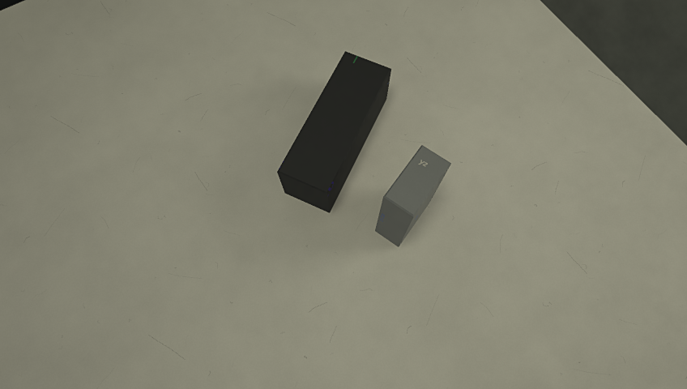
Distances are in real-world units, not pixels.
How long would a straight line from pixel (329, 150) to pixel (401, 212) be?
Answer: roughly 66mm
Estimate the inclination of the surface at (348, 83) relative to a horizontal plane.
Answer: roughly 0 degrees
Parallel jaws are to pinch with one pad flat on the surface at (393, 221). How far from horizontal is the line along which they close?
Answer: roughly 0 degrees
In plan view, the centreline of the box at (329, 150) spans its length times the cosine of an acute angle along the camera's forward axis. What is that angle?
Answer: roughly 25 degrees
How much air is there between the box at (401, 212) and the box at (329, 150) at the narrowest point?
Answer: roughly 32mm
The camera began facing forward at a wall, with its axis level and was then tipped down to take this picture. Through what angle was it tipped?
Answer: roughly 70 degrees
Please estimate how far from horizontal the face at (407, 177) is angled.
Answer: roughly 0 degrees
